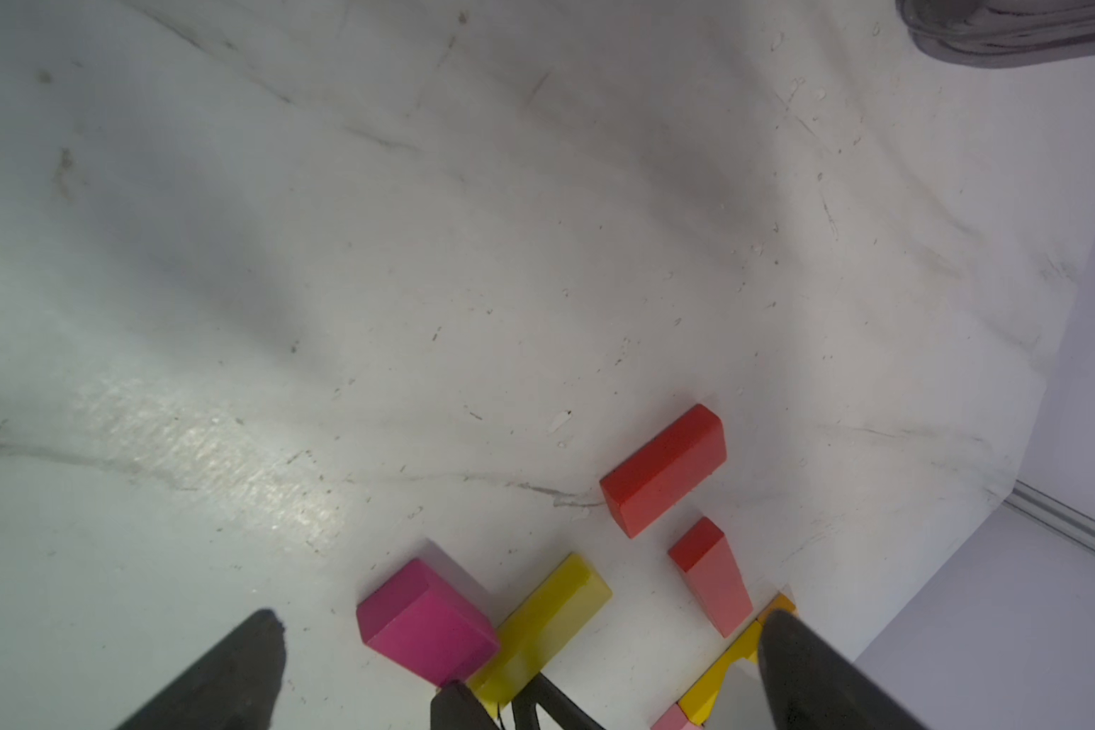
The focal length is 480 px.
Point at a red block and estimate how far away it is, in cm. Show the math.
Pixel: (648, 483)
Endpoints: (611, 514), (721, 422)
Apparent size = √((721 - 611)² + (514 - 422)²) = 143 px
Actual size ≈ 6.3 cm
Depth = focal length · actual size / apparent size = 480 · 6.3 / 143 = 21.1 cm
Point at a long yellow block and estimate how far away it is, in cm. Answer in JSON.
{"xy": [701, 689], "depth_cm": 38.3}
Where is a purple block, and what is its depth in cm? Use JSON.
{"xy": [422, 625], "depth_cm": 17.5}
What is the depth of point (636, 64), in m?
0.139
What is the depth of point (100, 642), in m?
0.136
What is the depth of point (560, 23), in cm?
12.4
